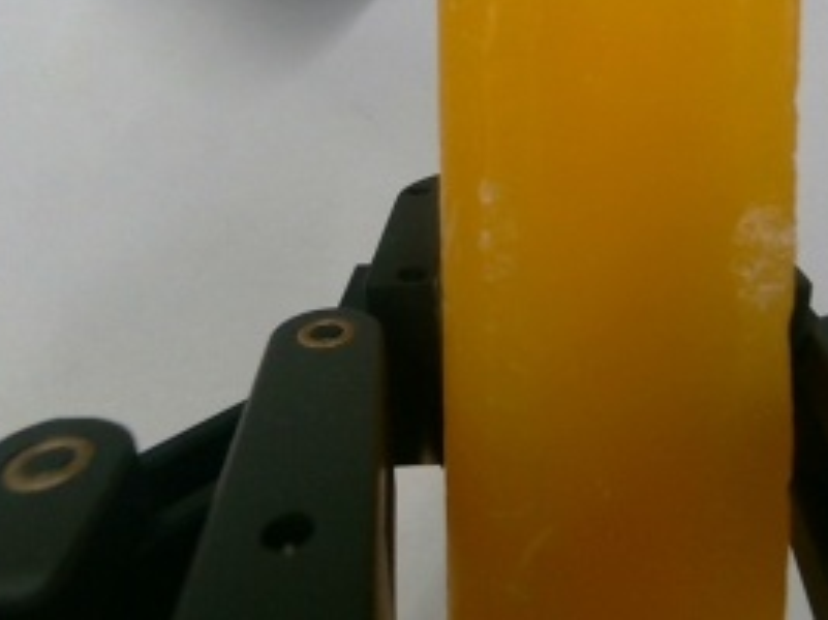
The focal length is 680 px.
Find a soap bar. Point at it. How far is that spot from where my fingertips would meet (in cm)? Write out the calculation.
Where the fingertips would meet: pixel (544, 219), depth ~ 10.8 cm
Soap bar: pixel (618, 7), depth ~ 6.7 cm
Forward = object depth - fingertip depth = 6.7 - 10.8 = -4.1 cm
Right of the fingertips ~ 0.6 cm
Down from the fingertips ~ -1.9 cm
Straight-line distance = sqrt(forward**2 + right**2 + down**2) = sqrt((-4.1)**2 + 0.6**2 + (-1.9)**2) = 4.6 cm
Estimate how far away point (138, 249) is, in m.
0.206
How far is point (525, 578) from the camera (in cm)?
7.4
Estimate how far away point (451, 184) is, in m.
0.072
